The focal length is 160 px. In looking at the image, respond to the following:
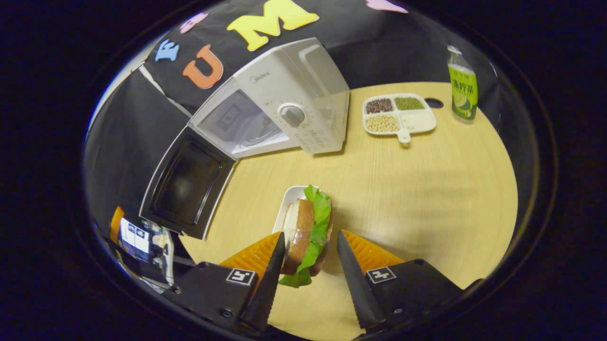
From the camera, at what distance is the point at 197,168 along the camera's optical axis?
0.38m

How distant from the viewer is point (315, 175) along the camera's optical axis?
31.6 centimetres

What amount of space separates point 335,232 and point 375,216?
71 mm

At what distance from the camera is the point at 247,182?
0.42 meters

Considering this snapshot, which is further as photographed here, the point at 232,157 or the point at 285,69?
the point at 232,157

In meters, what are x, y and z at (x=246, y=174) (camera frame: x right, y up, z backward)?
(-0.179, -0.001, -0.438)

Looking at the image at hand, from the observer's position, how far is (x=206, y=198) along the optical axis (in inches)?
16.07

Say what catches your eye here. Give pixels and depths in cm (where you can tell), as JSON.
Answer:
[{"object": "microwave", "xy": [284, 104], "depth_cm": 20.6}, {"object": "sandwich", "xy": [303, 227]}, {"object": "small white dish", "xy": [289, 199], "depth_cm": 27.8}, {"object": "green bottle", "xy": [462, 85]}]

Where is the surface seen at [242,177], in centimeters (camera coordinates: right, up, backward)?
(-19.7, -1.1, -44.3)

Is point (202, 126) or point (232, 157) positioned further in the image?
point (232, 157)

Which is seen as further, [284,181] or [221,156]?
[221,156]

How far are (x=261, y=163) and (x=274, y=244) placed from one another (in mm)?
349

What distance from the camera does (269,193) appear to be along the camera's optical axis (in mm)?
350

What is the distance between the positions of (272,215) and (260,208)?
0.154ft

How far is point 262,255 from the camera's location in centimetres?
9.4

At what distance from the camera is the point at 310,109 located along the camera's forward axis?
211mm

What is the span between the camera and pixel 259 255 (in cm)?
9.4

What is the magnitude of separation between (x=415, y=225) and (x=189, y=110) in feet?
4.36
